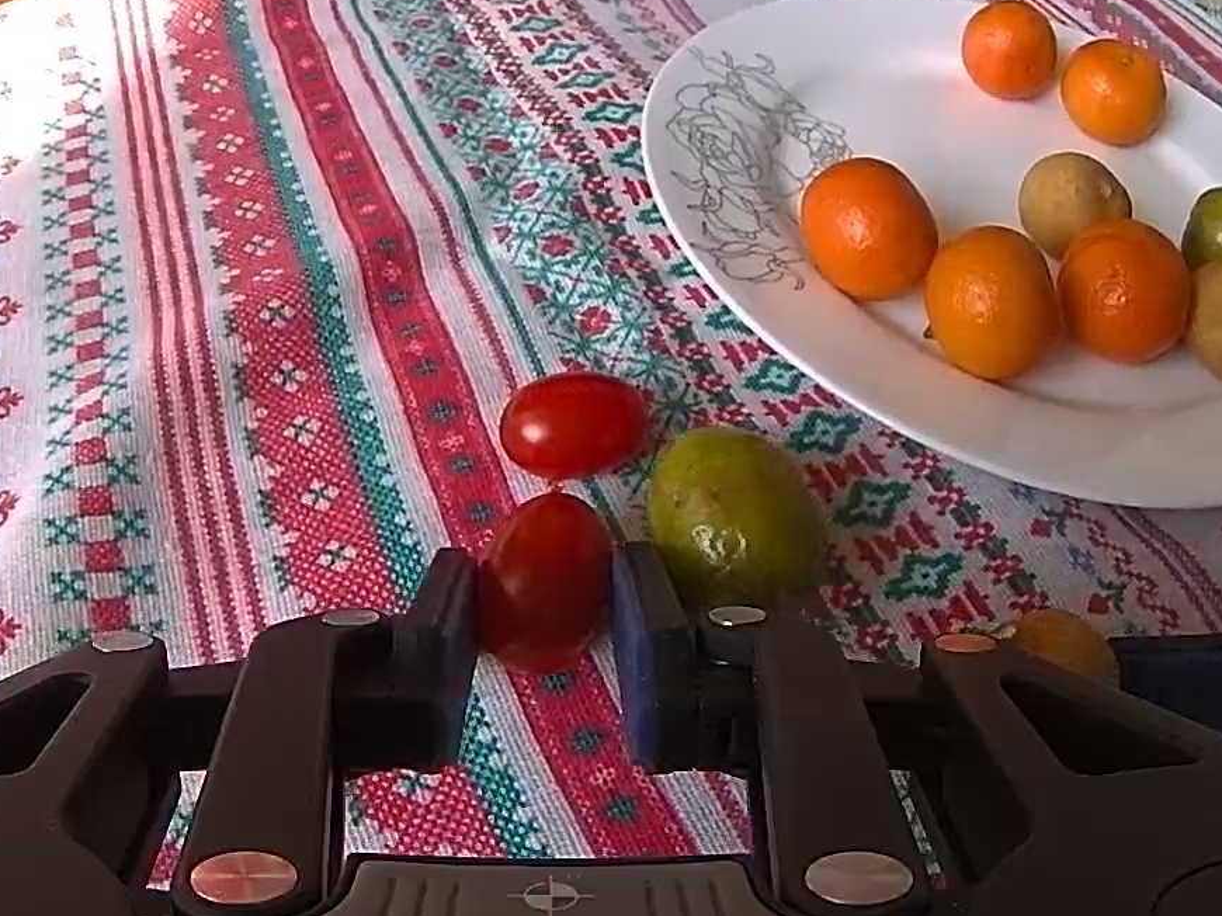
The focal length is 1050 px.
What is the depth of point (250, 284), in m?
0.22
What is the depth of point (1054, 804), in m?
0.06
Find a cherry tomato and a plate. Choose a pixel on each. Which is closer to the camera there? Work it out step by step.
Cherry tomato: at (570, 424), depth ≈ 18.5 cm
Plate: at (790, 87), depth ≈ 28.0 cm
Depths: 18.5 < 28.0
Closer: cherry tomato
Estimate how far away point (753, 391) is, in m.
0.21
